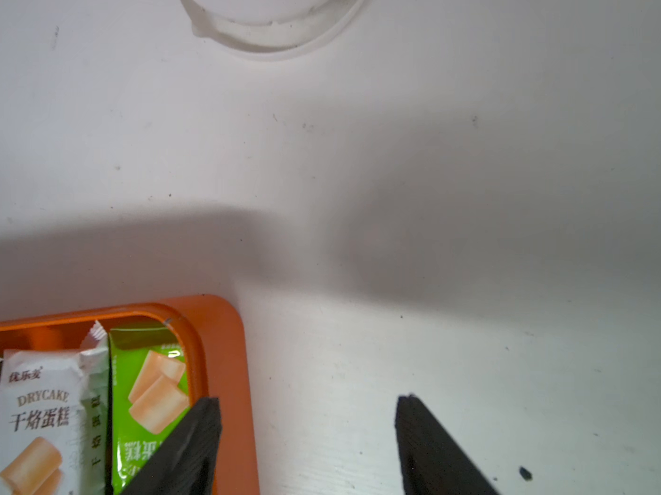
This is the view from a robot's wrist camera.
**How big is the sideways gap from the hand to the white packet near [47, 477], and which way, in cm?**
10.2 centimeters left, roughly.

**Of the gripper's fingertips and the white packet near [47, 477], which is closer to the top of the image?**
The gripper's fingertips are nearer the top of the image than the white packet near [47, 477].

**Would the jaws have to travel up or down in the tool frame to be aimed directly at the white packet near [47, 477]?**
The gripper should go down.

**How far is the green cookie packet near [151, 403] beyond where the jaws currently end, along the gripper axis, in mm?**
I'd say 23 millimeters.

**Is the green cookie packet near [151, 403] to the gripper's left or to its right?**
Easy: left.

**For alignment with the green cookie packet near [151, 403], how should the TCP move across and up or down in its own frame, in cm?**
It's 6.3 centimeters left and 2.7 centimeters down.

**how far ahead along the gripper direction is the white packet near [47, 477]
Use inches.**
Something like 0.3 inches.

